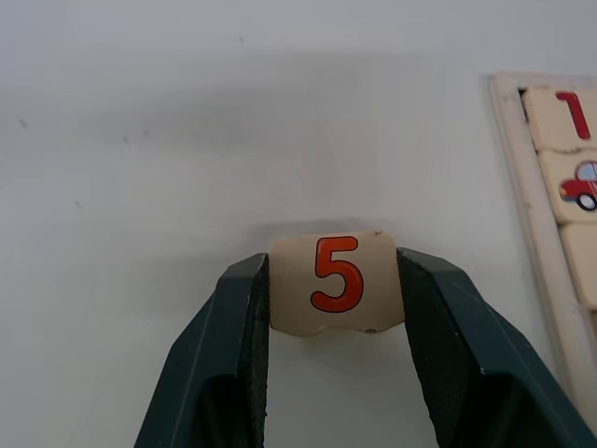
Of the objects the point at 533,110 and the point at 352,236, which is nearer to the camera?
the point at 352,236

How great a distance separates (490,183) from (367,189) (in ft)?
0.141

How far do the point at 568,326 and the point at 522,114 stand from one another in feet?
0.249

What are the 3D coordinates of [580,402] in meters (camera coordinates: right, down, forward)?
(0.077, 0.048, 0.099)

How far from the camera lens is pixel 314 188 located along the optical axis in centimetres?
12.3

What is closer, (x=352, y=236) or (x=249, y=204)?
(x=352, y=236)

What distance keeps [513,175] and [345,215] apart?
61 millimetres

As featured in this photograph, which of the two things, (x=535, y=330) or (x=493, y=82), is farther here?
(x=493, y=82)

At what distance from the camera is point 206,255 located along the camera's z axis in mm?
113

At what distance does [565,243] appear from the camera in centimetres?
11.5

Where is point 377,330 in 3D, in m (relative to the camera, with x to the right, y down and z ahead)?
(0.020, 0.026, 0.092)

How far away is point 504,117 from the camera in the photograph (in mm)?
135

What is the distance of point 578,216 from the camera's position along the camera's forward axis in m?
0.117

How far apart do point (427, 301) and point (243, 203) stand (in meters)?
0.067

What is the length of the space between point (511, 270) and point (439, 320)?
0.061 meters

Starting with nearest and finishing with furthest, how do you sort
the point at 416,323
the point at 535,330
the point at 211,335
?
the point at 211,335
the point at 416,323
the point at 535,330

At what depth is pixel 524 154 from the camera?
0.421 ft

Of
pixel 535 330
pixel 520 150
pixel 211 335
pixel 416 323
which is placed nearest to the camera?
pixel 211 335

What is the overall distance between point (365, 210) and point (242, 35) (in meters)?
0.088

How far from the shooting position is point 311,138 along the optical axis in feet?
0.424

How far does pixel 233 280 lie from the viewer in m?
0.078

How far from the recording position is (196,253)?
0.371ft

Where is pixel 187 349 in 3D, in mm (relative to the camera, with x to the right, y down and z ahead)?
(-19, 21, 63)
